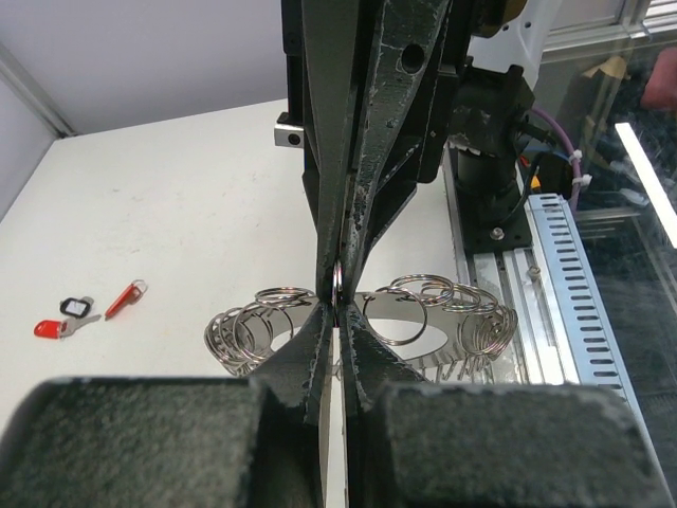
Query: The spot at column 374, row 21 is less than 5 centimetres from camera, true?
Result: No
Query: Quick sanity check: the spot at column 455, row 132 more than 19 centimetres out from the camera?
Result: Yes
Query: I'd like to know which is nearer the camera: the spot at column 211, row 253 or the spot at column 482, row 253.
Result: It looks like the spot at column 482, row 253 is nearer.
Query: Tell me which of the spot at column 20, row 143 and the spot at column 443, row 309 sits nearer to the lens.
Result: The spot at column 443, row 309 is closer.
Query: Could you tell me how far apart the spot at column 482, row 253 and the spot at column 211, row 253 really are?
Result: roughly 32.7 centimetres
Query: Quick one: depth of the spot at column 343, row 57?
Result: Roughly 12.4 centimetres from the viewpoint.
Query: What's the distance between the spot at column 443, row 309 and the spot at column 455, row 132?
Result: About 28.9 centimetres.
